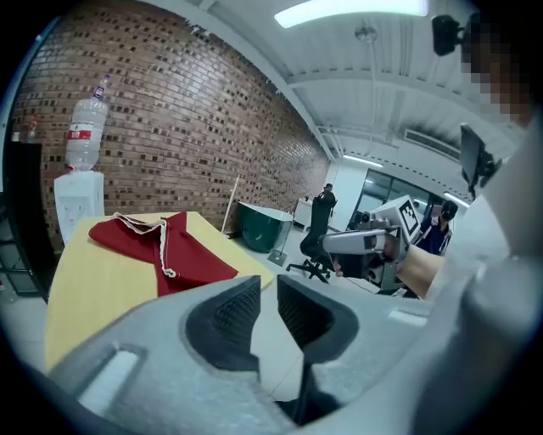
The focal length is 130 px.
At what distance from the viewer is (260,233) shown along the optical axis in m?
1.692

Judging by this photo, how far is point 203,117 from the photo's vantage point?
1.021 m

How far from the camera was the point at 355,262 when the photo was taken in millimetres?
203

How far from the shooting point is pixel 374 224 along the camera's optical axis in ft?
0.652

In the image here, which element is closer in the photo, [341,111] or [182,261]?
[182,261]

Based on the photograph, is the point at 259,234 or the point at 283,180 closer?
the point at 259,234

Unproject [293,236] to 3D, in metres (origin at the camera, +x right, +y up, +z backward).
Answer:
(0.520, -0.492, -2.883)

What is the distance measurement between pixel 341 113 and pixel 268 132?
1869 millimetres

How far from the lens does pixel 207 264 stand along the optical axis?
1.110ft

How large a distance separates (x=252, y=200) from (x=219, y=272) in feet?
5.887

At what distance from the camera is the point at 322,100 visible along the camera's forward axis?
1.967m

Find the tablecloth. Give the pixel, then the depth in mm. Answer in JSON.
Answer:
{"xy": [183, 254], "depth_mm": 308}

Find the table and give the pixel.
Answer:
(92, 285)

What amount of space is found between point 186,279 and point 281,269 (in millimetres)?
1566

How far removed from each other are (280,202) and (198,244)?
7.965 feet

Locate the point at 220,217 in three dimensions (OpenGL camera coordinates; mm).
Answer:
(-702, -39, -1699)

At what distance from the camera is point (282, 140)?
2067mm

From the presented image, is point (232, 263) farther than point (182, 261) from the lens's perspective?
Yes

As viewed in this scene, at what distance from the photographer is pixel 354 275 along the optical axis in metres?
0.205
